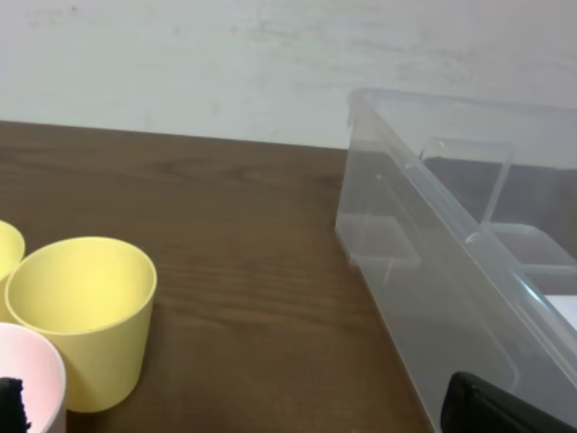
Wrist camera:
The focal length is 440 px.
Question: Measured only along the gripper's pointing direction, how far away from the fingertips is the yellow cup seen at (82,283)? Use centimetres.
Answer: 16.4

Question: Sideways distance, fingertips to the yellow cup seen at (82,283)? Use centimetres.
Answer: left 8.9

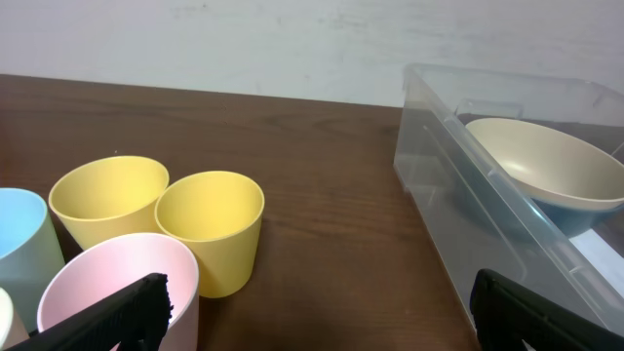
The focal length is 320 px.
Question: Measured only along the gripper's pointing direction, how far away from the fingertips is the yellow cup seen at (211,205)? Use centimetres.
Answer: 16.4

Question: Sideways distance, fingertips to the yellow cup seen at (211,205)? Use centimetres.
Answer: left 8.9

